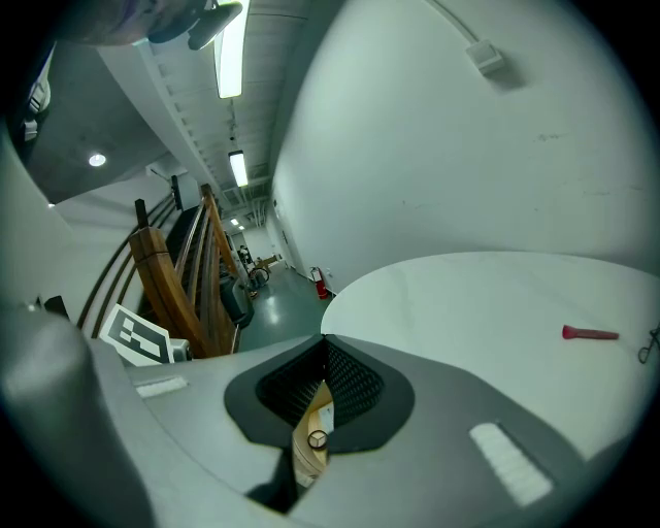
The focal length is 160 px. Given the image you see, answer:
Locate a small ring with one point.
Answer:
(318, 438)

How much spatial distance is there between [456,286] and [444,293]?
0.134ft

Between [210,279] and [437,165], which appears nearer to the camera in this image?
[437,165]

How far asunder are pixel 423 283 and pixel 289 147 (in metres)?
1.896

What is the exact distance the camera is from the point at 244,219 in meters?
4.097

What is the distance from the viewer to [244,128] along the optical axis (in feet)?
5.076

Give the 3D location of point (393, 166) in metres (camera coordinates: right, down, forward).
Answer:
(0.289, -0.414, 0.598)

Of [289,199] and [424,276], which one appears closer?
[424,276]

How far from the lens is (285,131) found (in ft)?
4.798

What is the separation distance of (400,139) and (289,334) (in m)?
1.797

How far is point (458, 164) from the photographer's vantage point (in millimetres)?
369

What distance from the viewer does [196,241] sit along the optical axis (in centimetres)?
148.0

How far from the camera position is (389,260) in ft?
2.821

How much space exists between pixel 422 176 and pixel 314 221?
127.6 centimetres

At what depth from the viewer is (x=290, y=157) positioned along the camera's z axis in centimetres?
160.6

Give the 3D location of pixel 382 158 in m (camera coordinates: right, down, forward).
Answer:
(0.252, -0.474, 0.628)

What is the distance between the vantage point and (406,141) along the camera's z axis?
0.488 meters

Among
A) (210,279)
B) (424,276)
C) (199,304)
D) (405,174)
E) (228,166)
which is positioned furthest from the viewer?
(228,166)
